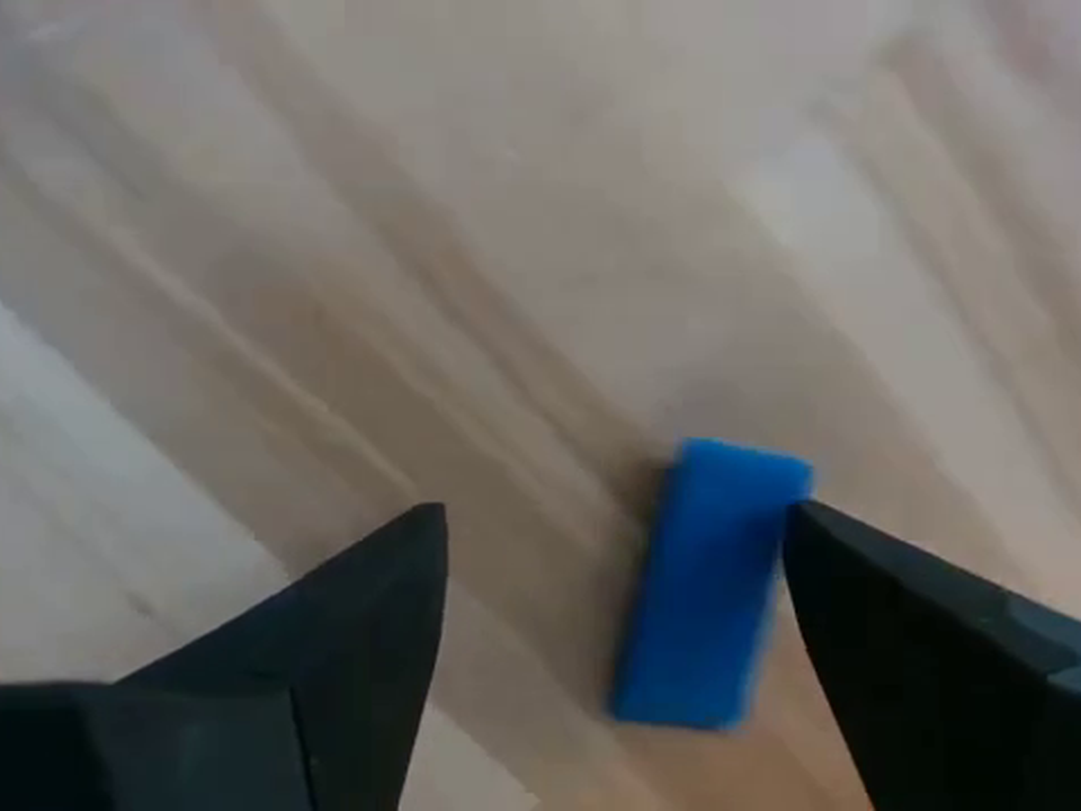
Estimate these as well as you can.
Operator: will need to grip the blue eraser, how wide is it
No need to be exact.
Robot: ~0.02 metres.
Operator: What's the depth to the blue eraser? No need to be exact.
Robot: ~0.11 metres.
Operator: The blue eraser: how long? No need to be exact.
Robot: ~0.04 metres.
